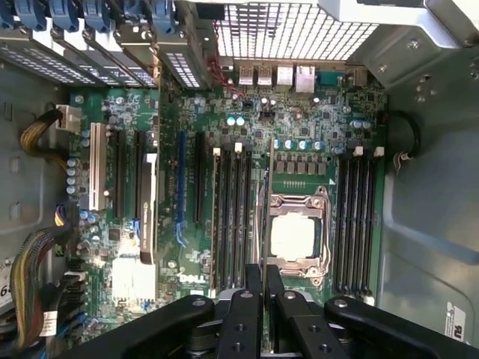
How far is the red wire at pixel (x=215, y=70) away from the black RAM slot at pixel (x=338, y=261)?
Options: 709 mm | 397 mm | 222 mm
222 mm
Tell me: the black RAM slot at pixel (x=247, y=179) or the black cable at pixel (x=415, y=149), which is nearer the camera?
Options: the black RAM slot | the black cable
the black cable
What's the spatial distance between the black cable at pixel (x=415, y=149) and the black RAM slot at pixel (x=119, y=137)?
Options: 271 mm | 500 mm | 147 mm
271 mm
